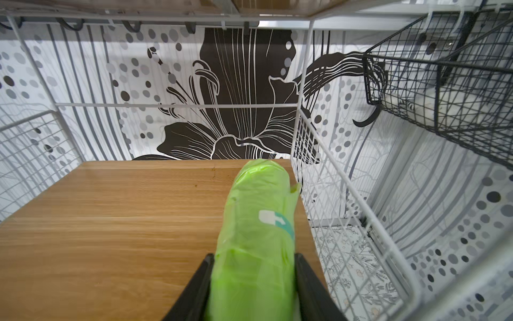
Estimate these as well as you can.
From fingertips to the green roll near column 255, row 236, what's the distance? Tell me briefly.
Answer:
It's 15 millimetres.
